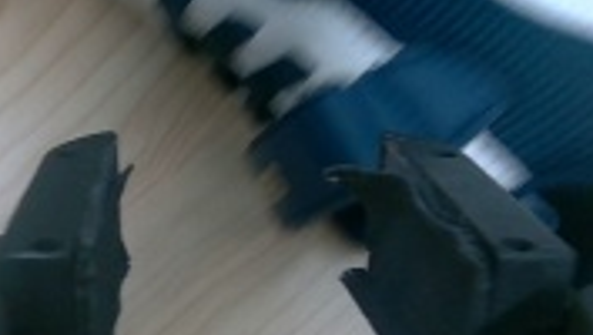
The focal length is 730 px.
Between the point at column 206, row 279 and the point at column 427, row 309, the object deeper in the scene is the point at column 206, row 279.
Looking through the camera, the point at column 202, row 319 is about 19.6 centimetres away.
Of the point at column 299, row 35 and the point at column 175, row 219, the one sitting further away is the point at column 175, row 219.
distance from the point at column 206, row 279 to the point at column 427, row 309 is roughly 11.1 centimetres
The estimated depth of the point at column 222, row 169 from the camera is 20.7 centimetres.
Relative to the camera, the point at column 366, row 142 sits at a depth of 14.2 centimetres.
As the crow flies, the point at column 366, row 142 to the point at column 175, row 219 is 7.9 centimetres.
